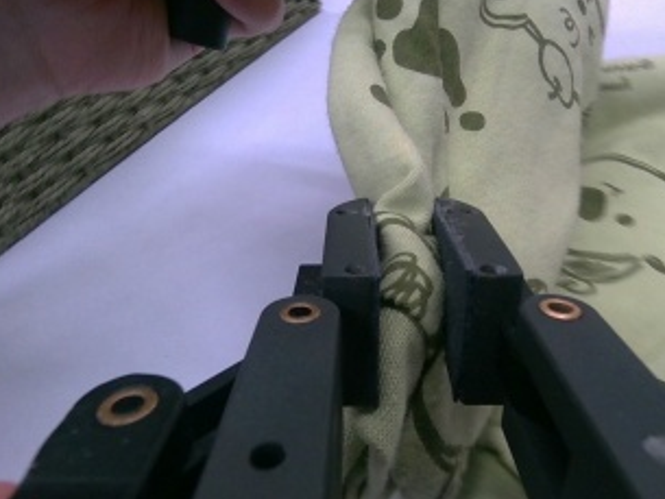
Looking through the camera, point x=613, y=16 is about 305 mm away.
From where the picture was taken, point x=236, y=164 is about 283 mm away.
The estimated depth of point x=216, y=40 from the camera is 163 mm.
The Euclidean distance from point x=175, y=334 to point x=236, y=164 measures 121 mm.
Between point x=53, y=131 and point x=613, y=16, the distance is 363 mm.
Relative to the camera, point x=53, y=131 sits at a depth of 287 mm.
